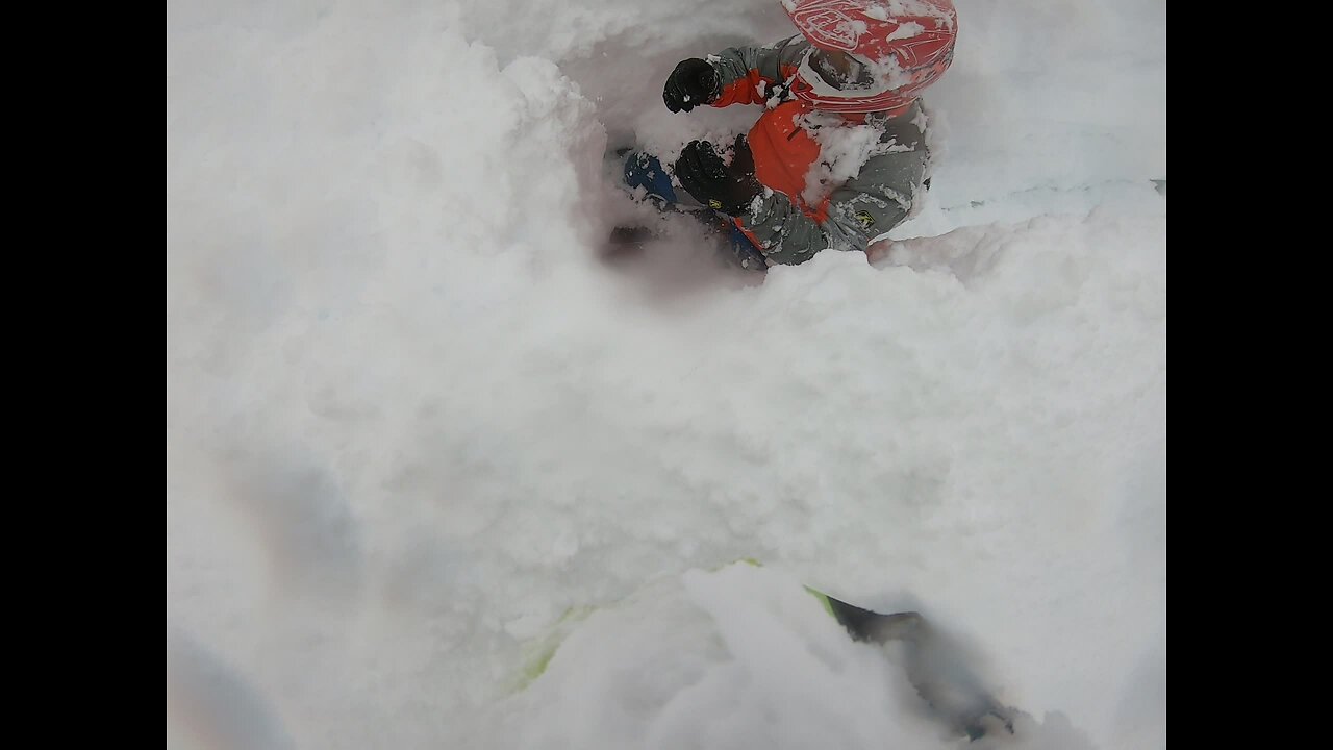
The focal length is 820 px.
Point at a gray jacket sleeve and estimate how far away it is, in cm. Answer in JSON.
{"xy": [848, 202], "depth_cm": 180.7}
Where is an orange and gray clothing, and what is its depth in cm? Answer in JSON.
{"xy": [801, 152], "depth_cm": 185.6}
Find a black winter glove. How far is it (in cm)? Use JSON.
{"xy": [719, 176], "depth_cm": 185.6}
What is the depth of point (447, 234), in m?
1.491
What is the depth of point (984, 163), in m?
2.045
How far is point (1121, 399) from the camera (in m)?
1.460
